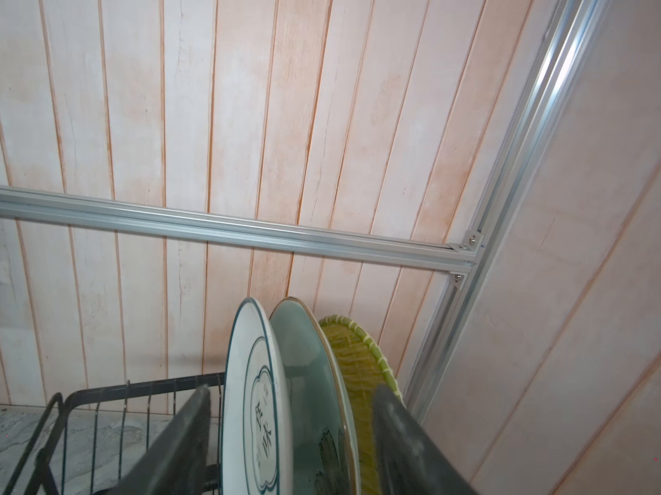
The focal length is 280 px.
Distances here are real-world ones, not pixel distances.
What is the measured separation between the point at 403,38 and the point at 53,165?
50.6 cm

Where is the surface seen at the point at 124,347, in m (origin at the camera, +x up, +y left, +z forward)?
(-0.169, 0.371, 0.452)

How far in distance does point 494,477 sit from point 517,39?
0.555 metres

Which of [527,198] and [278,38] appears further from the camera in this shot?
[527,198]

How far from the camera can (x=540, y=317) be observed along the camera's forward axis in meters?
0.396

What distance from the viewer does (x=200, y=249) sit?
422mm

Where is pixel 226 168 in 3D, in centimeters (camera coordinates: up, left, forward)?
(10.9, 15.5, 38.8)

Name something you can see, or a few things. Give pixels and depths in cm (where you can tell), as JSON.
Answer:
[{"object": "pale teal plate", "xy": [308, 386]}, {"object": "yellow woven plate", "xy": [356, 364], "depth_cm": 25.0}]

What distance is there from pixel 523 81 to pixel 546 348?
32.7 cm

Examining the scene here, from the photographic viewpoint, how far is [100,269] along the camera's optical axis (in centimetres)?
40.1

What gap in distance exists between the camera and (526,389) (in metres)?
0.405

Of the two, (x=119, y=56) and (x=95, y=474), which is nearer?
(x=119, y=56)

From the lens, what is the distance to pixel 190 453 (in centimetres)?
6.2

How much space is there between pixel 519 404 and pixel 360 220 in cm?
31.2

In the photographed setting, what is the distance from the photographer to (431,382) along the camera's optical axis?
549 mm

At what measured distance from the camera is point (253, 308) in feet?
0.741

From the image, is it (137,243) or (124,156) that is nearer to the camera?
(124,156)

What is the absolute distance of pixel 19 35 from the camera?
0.286 metres
